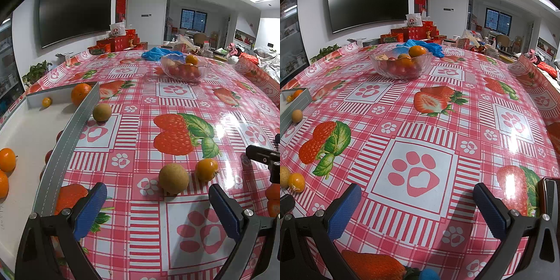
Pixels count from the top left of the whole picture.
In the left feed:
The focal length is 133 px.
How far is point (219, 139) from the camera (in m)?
0.169
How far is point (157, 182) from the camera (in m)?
0.126
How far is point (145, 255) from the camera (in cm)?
8.1
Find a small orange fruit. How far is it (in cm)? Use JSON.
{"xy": [206, 169], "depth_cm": 11.6}
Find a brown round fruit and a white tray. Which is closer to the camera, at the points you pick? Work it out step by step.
Brown round fruit: pixel (173, 179), depth ≈ 10.6 cm
White tray: pixel (76, 133), depth ≈ 14.5 cm
Depths: 10.6 < 14.5
Answer: brown round fruit
